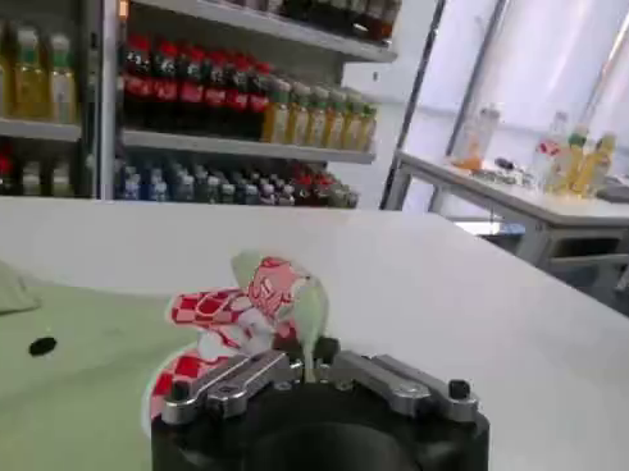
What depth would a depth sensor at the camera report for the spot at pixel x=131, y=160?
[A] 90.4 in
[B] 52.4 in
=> B
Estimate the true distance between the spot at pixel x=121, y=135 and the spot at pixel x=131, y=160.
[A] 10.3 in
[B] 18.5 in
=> A
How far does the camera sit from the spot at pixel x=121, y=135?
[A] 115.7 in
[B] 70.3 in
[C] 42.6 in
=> C
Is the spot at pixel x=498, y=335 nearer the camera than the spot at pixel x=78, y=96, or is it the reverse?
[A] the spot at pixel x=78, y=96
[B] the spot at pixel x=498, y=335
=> B
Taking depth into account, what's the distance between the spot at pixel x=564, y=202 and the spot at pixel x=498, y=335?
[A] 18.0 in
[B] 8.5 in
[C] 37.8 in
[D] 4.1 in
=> C
